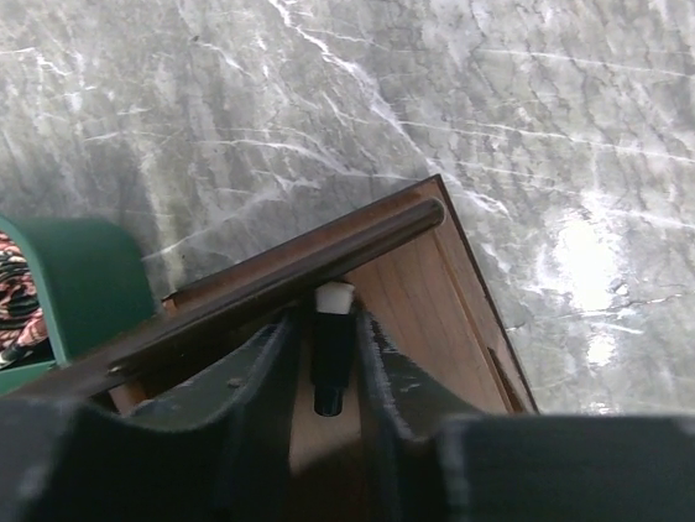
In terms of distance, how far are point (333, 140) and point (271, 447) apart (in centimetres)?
16.9

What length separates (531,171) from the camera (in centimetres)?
22.5

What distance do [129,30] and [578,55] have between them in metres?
0.213

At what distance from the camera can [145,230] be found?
249mm

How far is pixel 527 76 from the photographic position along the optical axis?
220 mm

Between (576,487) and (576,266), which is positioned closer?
(576,487)

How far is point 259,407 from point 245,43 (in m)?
0.200

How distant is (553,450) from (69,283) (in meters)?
0.190

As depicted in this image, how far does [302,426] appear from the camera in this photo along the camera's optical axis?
0.161 meters

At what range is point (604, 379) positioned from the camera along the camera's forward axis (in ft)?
0.772

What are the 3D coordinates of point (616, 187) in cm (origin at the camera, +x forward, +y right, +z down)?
(22.2, 12.4, -3.4)

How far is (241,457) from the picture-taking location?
0.067 metres

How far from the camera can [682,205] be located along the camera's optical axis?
22.1 cm

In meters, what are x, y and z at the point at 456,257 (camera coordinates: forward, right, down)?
(0.214, 0.048, -0.001)

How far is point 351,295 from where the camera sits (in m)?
0.147

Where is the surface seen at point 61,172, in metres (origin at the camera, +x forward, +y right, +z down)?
(0.249, -0.149, -0.046)

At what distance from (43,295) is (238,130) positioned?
0.116 meters

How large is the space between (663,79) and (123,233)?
0.265 meters

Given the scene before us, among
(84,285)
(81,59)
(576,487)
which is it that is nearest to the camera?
(576,487)

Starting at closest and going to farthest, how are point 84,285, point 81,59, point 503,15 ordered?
point 84,285, point 503,15, point 81,59

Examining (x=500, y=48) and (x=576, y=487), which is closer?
(x=576, y=487)

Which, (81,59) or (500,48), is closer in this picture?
(500,48)

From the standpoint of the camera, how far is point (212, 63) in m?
0.234
